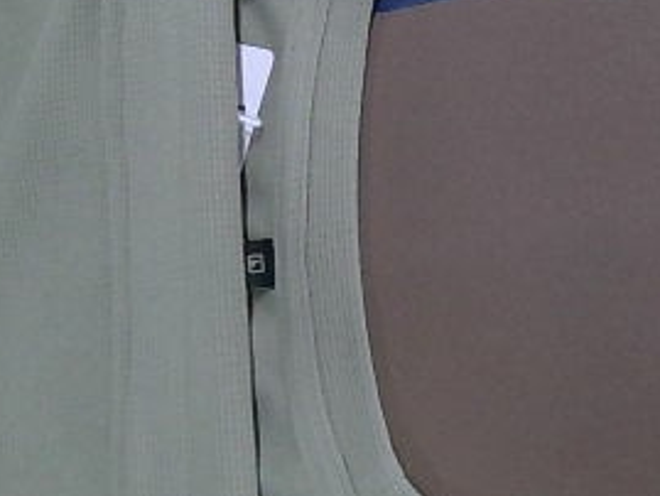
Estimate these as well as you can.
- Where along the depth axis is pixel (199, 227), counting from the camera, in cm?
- 33.9 cm.
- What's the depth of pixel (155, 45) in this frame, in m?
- 0.355 m.
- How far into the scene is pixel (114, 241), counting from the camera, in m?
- 0.353 m.
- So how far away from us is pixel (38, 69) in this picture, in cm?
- 37.3 cm.
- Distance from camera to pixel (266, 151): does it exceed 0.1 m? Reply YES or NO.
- YES.
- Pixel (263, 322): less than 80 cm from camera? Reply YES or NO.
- YES.
